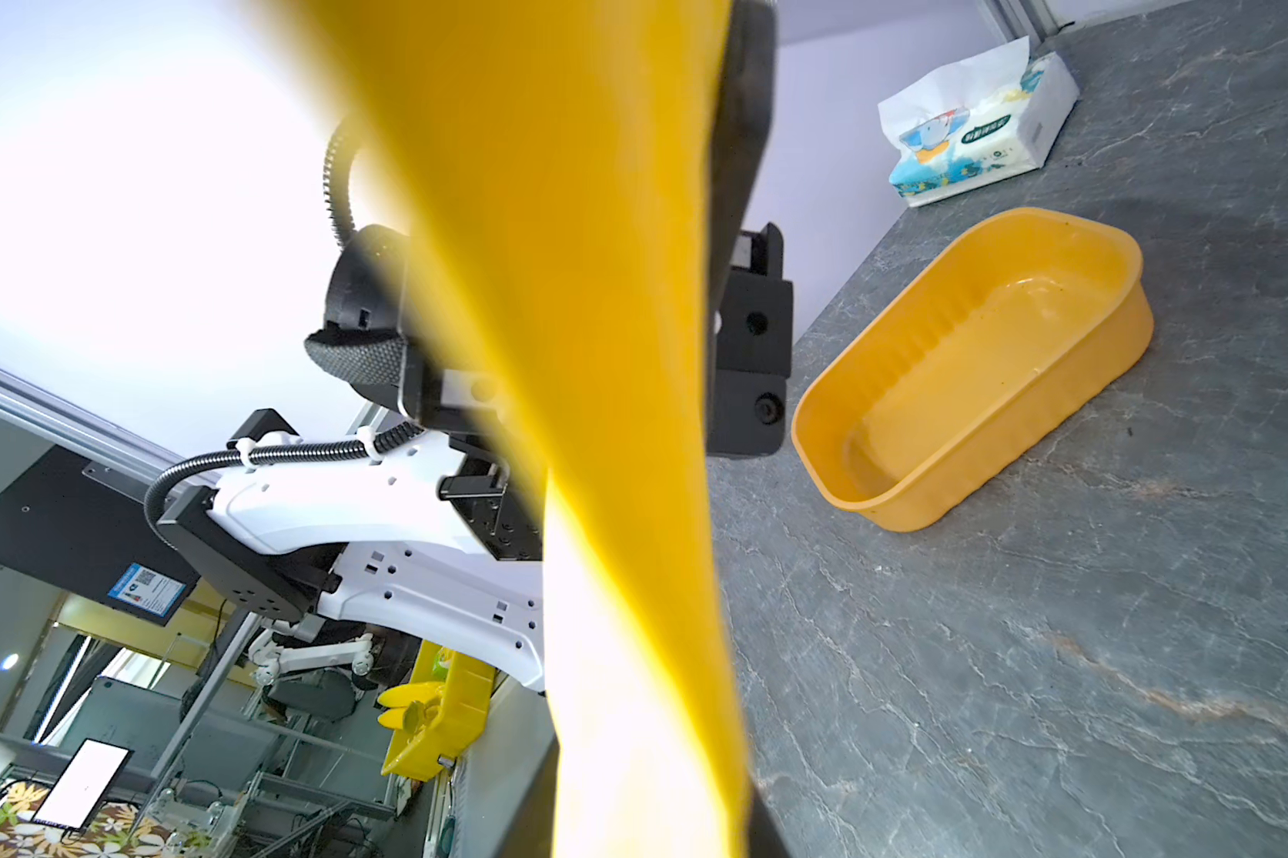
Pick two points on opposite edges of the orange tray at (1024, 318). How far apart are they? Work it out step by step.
Physical span ≈ 16.4 cm
Opposite edges: (911, 284), (1037, 440)
Apparent span = √((1037 − 911)² + (440 − 284)²) = 201 px
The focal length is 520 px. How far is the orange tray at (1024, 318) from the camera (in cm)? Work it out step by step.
Distance from the camera = focal length × physical span ÷ apparent span = 520 × 16.4 ÷ 201 = 42.4 cm
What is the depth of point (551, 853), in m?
0.07
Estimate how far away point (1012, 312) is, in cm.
43.4
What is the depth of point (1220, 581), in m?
0.26
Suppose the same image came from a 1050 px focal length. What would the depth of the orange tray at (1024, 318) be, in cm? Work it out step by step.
Distance from the camera = focal length × physical span ÷ apparent span = 1050 × 16.4 ÷ 201 = 85.7 cm
